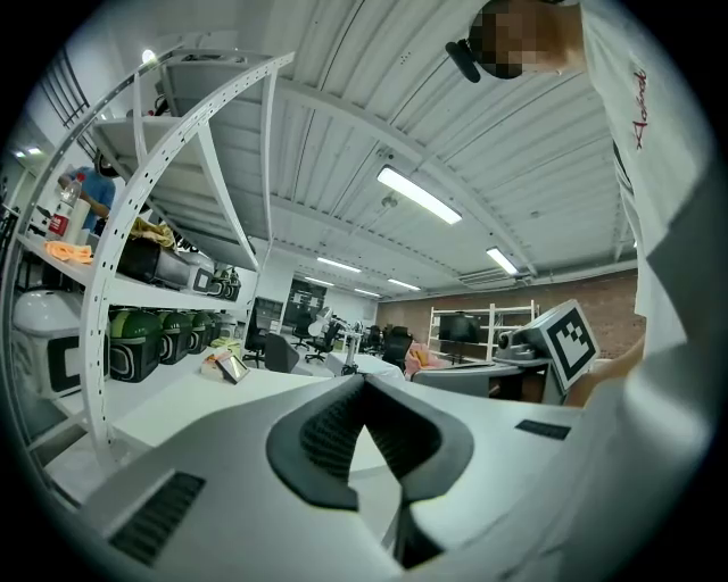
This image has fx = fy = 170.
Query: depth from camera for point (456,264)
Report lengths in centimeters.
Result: 395.2 cm
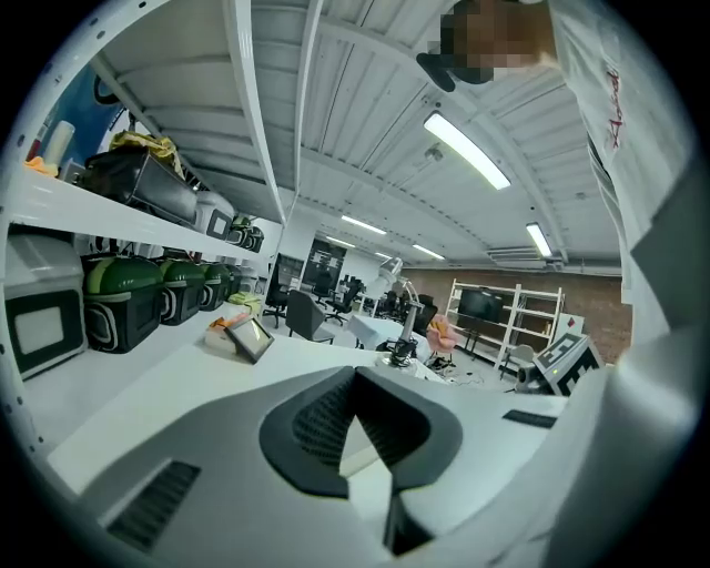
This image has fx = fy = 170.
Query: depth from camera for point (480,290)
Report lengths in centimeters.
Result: 384.3 cm
